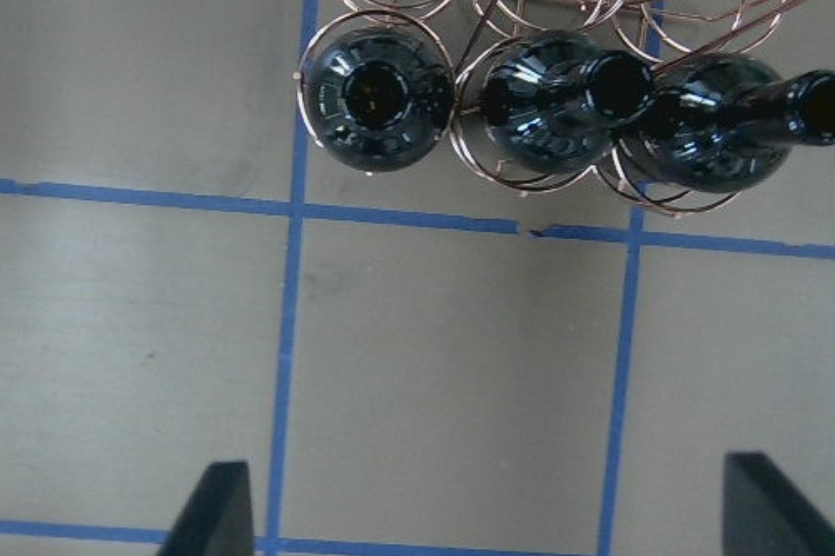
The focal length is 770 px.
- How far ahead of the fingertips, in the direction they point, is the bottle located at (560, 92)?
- approx. 181 millimeters
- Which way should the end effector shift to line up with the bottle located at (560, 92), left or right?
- right
